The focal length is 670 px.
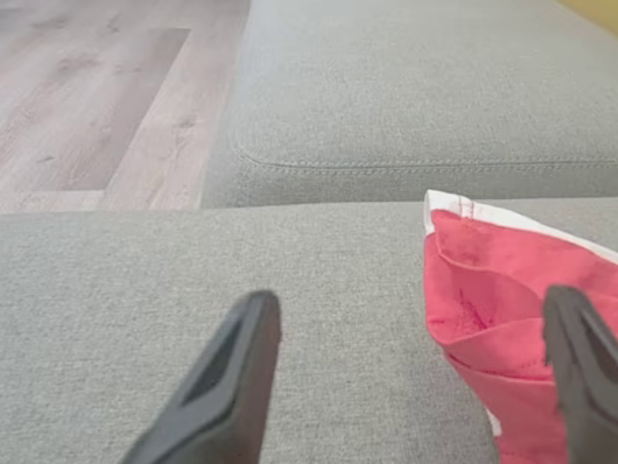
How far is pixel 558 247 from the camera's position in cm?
23.8

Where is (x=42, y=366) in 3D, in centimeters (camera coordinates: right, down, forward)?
(-11.2, 5.8, 30.0)

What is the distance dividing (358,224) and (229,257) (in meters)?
0.08

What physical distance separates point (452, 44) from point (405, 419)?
2.011 feet

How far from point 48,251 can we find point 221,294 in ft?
0.39

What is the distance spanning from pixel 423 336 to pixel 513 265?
7.9 centimetres

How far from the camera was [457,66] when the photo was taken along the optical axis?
70.1 centimetres

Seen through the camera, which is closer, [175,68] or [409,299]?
[409,299]

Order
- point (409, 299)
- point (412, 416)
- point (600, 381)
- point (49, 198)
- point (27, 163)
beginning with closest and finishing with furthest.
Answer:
point (600, 381)
point (412, 416)
point (409, 299)
point (49, 198)
point (27, 163)

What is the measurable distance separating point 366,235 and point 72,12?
247.9cm

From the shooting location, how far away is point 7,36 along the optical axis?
227.9 cm

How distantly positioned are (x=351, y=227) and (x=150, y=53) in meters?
1.84

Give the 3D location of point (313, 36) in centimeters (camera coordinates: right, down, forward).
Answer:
(0.7, -24.3, 84.3)

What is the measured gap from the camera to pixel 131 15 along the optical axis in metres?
2.54

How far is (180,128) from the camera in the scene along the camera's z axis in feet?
5.12

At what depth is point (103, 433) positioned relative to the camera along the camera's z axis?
26.0 centimetres

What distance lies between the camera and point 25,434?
0.26 meters

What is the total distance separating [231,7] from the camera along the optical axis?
2642 mm

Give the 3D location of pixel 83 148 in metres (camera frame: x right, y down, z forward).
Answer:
(-0.460, -0.173, 1.466)

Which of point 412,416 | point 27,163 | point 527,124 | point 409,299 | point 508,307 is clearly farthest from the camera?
point 27,163

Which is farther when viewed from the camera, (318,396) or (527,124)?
(527,124)

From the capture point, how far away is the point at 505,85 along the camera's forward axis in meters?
0.66

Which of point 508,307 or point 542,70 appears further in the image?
point 542,70
